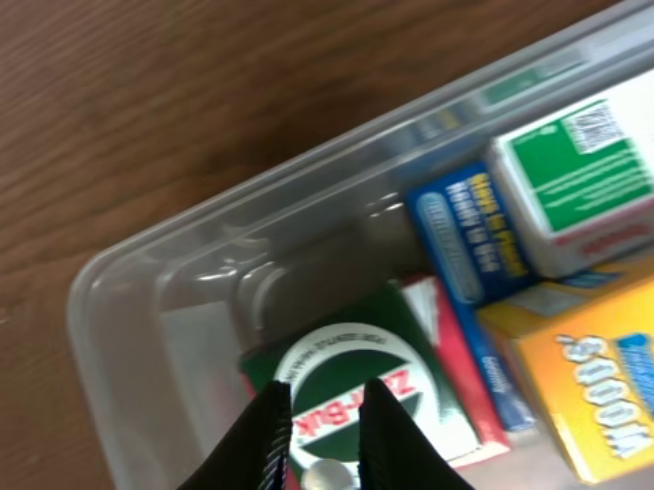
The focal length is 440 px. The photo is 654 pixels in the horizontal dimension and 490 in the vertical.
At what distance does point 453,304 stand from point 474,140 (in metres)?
0.06

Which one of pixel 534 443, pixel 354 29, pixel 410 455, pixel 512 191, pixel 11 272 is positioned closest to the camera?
pixel 410 455

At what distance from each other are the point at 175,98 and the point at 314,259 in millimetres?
112

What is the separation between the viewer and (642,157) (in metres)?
0.14

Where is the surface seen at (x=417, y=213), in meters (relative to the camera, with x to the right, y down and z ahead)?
(0.036, -0.013, 0.177)

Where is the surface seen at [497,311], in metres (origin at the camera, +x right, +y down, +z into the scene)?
(0.059, 0.023, 0.154)

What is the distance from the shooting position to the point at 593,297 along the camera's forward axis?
12.0 centimetres

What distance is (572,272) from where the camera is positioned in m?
0.15

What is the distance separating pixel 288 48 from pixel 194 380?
163 millimetres

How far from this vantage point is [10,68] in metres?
0.25

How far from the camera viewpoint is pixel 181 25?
0.23 metres

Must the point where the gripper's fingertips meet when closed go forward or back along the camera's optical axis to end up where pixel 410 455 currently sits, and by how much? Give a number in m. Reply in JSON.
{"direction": "back", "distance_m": 0.033}

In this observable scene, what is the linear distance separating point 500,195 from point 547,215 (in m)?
0.02

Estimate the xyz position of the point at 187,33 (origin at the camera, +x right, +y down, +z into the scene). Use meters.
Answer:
(-0.074, -0.112, 0.230)

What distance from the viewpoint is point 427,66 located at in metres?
0.21

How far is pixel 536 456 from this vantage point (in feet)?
0.64

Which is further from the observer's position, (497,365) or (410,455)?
(497,365)

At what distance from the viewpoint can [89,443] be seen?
9.03 inches

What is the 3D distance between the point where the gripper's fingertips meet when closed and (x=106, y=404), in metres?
0.07

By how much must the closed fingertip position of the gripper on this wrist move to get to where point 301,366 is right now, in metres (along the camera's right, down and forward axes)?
(-0.005, 0.008, 0.058)

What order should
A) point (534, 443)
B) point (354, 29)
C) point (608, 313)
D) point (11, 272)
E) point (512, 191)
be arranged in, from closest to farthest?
point (608, 313) < point (512, 191) < point (534, 443) < point (354, 29) < point (11, 272)

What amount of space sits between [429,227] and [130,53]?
0.18 meters

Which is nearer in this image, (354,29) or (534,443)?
(534,443)

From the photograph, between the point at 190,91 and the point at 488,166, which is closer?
the point at 488,166

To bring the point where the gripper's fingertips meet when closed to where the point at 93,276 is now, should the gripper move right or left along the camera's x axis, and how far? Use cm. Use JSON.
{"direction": "left", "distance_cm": 6.4}

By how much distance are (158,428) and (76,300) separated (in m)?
0.05

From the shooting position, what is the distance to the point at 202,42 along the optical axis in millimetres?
228
